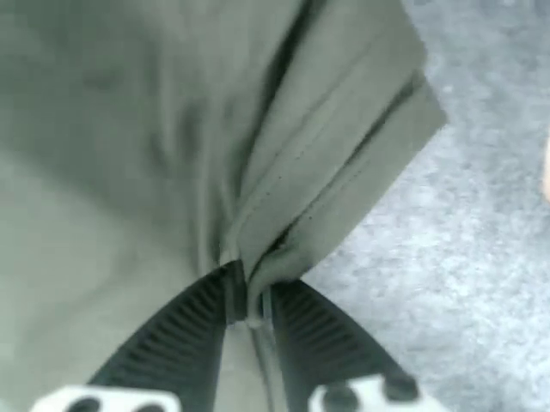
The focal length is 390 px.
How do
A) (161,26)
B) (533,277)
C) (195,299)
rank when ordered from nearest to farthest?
1. (195,299)
2. (161,26)
3. (533,277)

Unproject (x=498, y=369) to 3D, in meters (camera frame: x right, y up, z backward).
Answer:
(0.115, -0.083, -0.199)

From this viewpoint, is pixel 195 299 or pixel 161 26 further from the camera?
pixel 161 26

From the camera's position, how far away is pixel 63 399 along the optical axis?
0.071 metres

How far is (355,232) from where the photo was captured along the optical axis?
17.4cm

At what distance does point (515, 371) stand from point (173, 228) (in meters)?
0.185

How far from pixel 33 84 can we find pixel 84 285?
0.087 metres

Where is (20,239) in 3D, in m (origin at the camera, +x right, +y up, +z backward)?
(-0.109, -0.014, -0.168)

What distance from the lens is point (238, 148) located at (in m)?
0.152

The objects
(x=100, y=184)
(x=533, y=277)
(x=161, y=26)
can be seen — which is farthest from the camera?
(x=533, y=277)

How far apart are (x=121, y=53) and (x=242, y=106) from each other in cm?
4.7

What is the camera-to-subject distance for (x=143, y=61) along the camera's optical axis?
0.141m

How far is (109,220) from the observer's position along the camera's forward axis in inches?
6.50

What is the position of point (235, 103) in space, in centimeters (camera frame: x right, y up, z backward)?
(-1.5, 3.9, -14.6)

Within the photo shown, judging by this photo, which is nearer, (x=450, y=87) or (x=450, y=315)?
(x=450, y=87)

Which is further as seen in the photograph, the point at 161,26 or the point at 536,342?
the point at 536,342

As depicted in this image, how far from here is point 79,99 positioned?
0.147 m

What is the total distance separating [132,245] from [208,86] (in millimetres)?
76

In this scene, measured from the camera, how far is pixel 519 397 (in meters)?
0.204

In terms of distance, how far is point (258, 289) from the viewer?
12.7 cm

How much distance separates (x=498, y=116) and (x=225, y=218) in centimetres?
11.6

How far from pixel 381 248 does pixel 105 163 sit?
12.4 centimetres

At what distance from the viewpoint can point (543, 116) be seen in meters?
0.152
